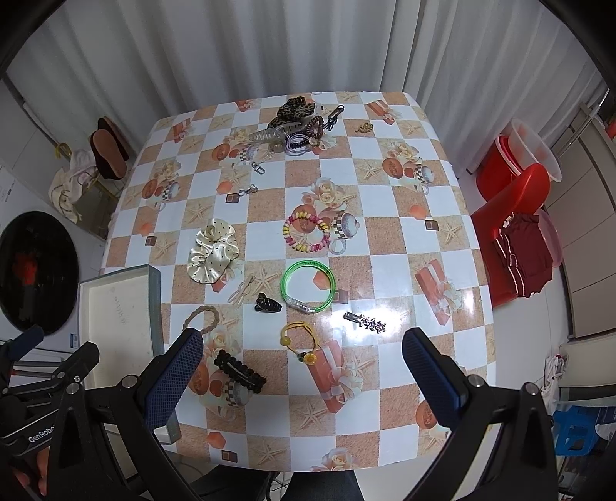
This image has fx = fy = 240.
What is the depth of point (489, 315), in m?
0.297
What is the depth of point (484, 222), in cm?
70.7
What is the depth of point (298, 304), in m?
0.330
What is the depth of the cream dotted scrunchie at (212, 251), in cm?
37.5
